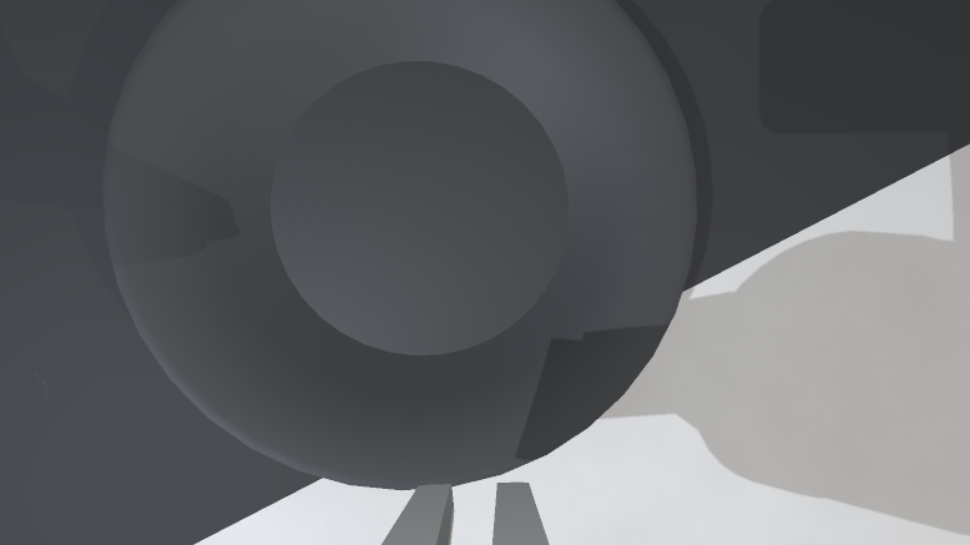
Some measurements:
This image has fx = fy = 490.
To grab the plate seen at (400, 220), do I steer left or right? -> Left.
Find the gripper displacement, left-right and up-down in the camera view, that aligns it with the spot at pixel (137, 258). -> Left: 102 millimeters, then up: 26 millimeters.
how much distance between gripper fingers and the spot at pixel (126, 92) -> 148 millimeters.
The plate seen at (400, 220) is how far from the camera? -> 163 millimeters.
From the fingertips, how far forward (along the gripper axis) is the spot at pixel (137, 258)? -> 65 millimeters.
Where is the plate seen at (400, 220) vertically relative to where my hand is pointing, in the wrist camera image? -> Up: 30 millimeters.
